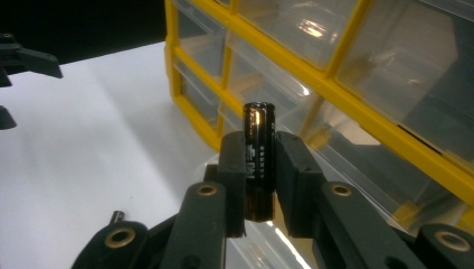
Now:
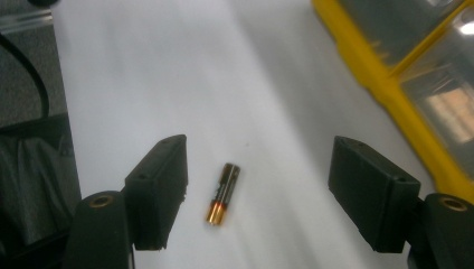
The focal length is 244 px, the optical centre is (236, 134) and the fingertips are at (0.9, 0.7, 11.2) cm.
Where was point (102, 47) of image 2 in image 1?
[20, 152]
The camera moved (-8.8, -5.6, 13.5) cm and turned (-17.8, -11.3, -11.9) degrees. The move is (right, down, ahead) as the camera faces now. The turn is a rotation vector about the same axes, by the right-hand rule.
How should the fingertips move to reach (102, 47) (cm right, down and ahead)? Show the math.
In image 1: (20, 152)
Lens distortion: small
With the camera's turn undone = (20, 152) rotated by (17.8, 11.3, 11.9) degrees = (94, 41)
Parallax in x = 94 - 102 = -8 px, too small to triangulate
Depth by eye ≈ 24.9 cm
Right of the camera = (x - centre x) · depth / focal length = (102 - 236) · 24.9 / 244 = -13.7 cm
Down from the camera = (y - centre y) · depth / focal length = (47 - 134) · 24.9 / 244 = -8.9 cm
Offset = (right, down, depth) - fingertips = (-13.7, -8.9, 24.9) - (0.9, 0.7, 11.2) = (-14.6, -9.6, 13.7) cm
If I closed now, would that point be between the fingertips? no
